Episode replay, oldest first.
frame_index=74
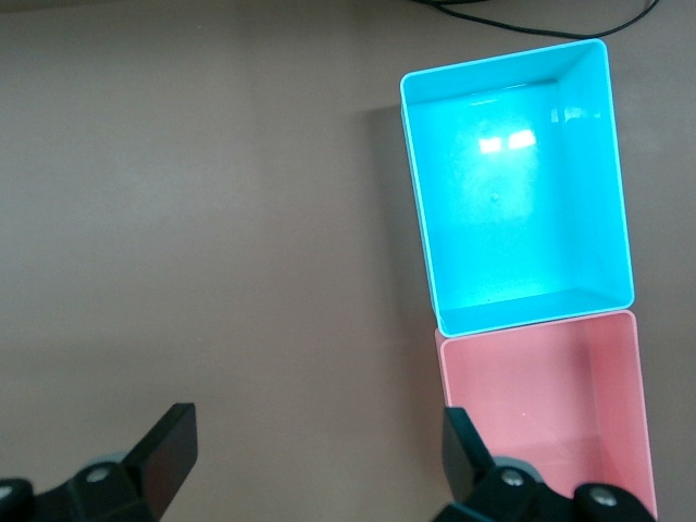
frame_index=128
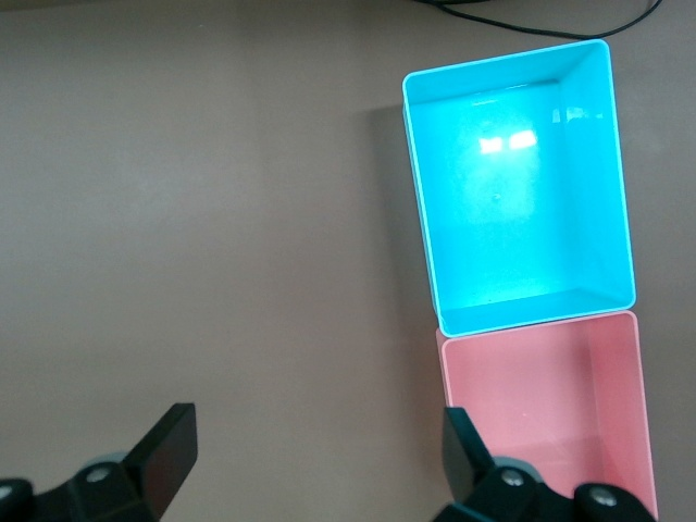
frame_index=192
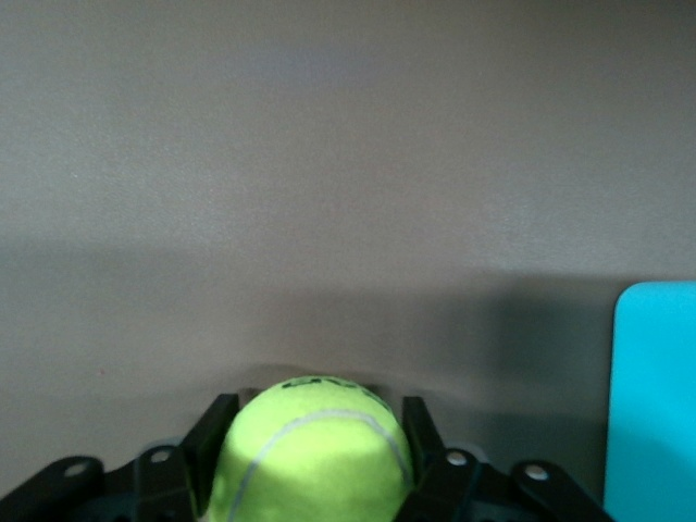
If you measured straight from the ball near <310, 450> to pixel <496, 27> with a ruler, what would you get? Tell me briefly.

Around 0.176 meters, point to point.

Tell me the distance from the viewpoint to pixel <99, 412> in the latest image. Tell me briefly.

Maybe 0.159 meters.

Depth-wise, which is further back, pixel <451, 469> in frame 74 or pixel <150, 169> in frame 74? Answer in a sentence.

That would be pixel <150, 169> in frame 74.

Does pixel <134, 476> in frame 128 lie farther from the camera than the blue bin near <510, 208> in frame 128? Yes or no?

no

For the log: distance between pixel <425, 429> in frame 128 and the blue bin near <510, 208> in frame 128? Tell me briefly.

About 0.349 meters apart.

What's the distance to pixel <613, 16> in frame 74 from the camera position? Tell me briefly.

About 0.574 meters.

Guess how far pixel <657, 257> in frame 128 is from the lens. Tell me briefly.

Maybe 0.599 meters.

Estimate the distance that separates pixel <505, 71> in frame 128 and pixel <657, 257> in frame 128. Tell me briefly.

0.346 meters or so.

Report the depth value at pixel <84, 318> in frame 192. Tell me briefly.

Depth: 0.159 meters.

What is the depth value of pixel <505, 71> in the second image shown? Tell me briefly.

About 0.531 meters.

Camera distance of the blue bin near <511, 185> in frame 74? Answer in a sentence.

It's 0.599 meters away.

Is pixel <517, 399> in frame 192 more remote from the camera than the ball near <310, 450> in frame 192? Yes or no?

yes

